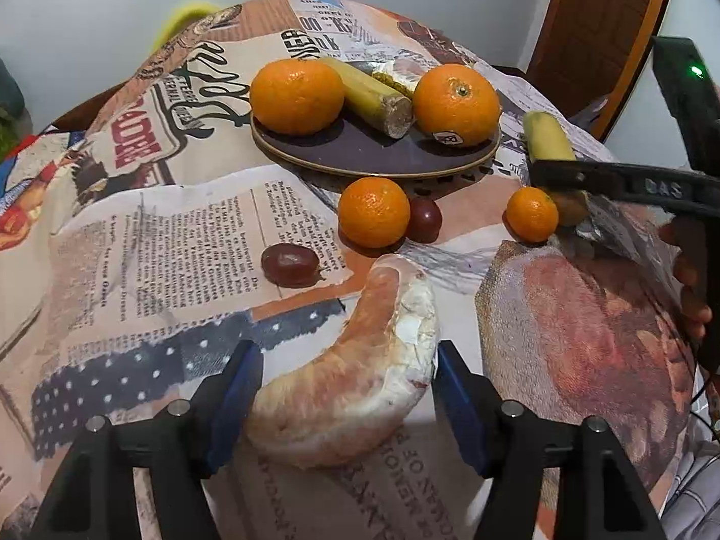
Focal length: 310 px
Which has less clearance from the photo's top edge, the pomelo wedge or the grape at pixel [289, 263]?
the grape
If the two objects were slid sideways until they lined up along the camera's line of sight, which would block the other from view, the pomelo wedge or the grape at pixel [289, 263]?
the pomelo wedge
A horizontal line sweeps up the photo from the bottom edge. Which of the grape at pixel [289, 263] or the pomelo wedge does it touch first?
the pomelo wedge
